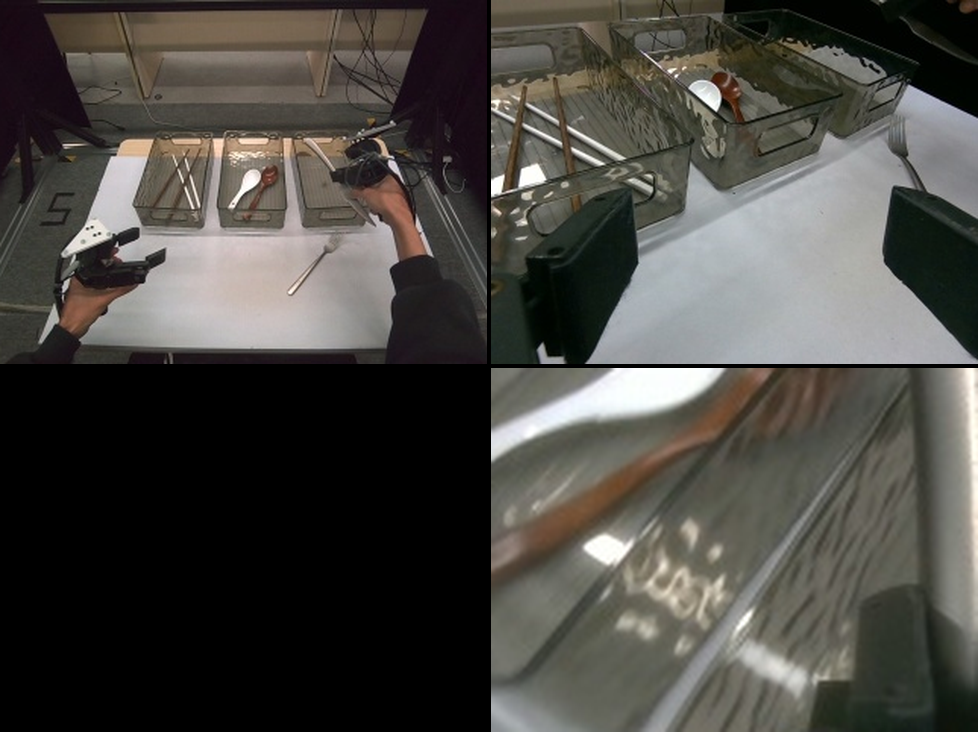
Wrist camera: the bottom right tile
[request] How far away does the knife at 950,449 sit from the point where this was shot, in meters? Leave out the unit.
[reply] 0.083
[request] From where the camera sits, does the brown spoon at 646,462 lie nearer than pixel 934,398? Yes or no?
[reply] no
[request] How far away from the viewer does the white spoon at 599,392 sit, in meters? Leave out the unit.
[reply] 0.308
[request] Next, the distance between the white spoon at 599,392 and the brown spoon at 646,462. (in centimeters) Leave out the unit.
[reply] 3.9
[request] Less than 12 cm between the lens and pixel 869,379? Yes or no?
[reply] no
